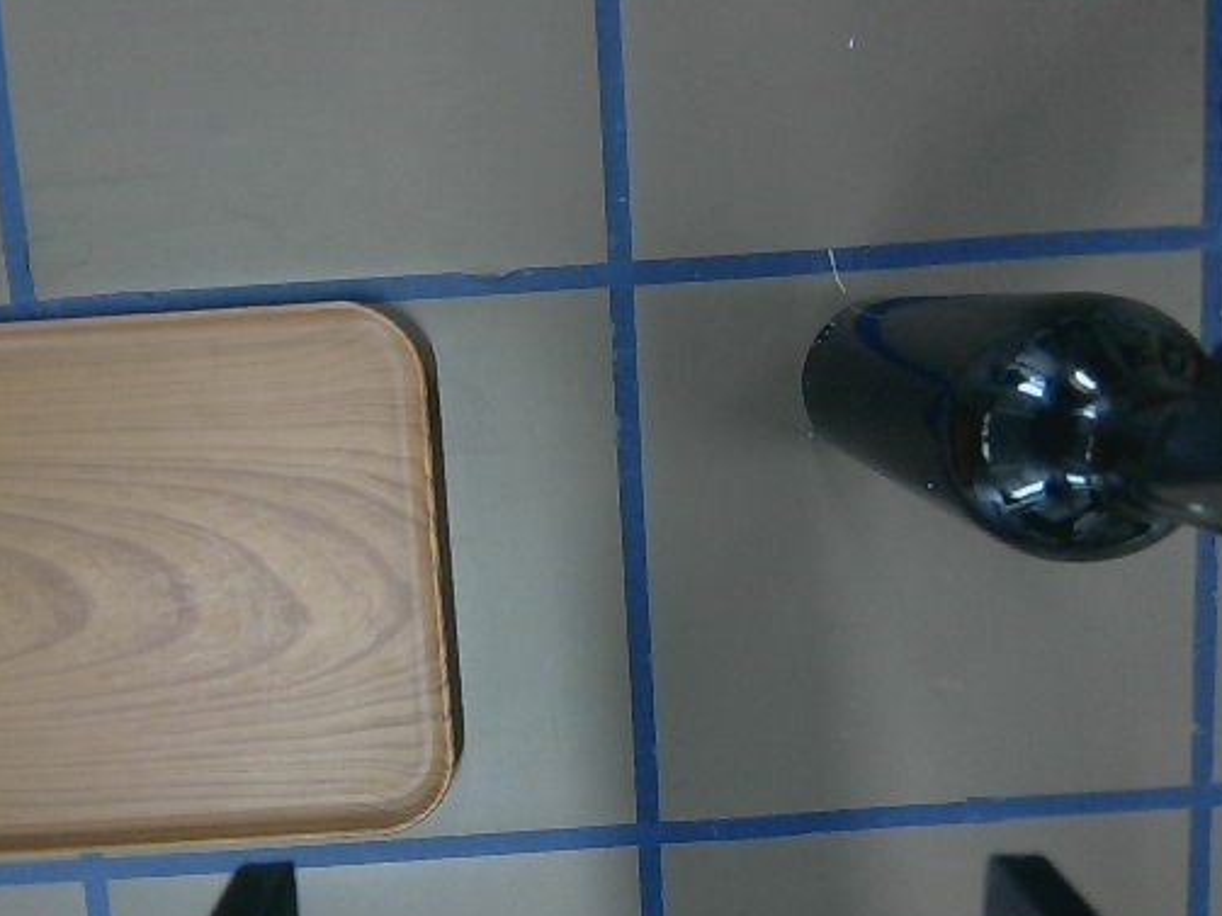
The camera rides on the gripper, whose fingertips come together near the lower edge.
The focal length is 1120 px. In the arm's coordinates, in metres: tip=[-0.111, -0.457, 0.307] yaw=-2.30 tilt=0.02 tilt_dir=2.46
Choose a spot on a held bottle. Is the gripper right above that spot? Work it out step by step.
Held bottle: at (1026, 428)
Where the gripper would land: (575, 526)
Offset right in the picture ≈ 0.109 m
Offset up in the picture ≈ 0.055 m
Picture right, in the arm's axes = (cos(yaw), sin(yaw)) = (cos(-2.30), sin(-2.30)) = (-0.666, -0.746)
Picture up, in the arm's axes = (-sin(yaw), cos(yaw)) = (0.746, -0.666)
Move = offset right × picture right + offset up × picture up = 0.109 × (-0.666, -0.746) + 0.055 × (0.746, -0.666) = (-0.032, -0.118) m
New position = tip + move = (-0.111, -0.457) + (-0.032, -0.118) = (-0.143, -0.575) m
Length of the move = √((-0.032)² + (-0.118)²) = 0.122 m
Lined up (within 0.02 m)? 0.122 ≥ 0.02, so no
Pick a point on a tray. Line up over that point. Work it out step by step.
Tray: at (78, 577)
Where the gripper would land: (575, 526)
Offset right in the picture ≈ -0.208 m
Offset up in the picture ≈ -0.018 m
Picture right, in the arm's axes = (cos(yaw), sin(yaw)) = (cos(-2.30), sin(-2.30)) = (-0.666, -0.746)
Picture up, in the arm's axes = (-sin(yaw), cos(yaw)) = (0.746, -0.666)
Move = offset right × picture right + offset up × picture up = -0.208 × (-0.666, -0.746) + (-0.018) × (0.746, -0.666) = (0.125, 0.167) m
New position = tip + move = (-0.111, -0.457) + (0.125, 0.167) = (0.014, -0.290) m
Length of the move = √(0.125² + 0.167²) = 0.209 m
Lined up before moving (within 0.02 m)? 0.209 ≥ 0.02, so no
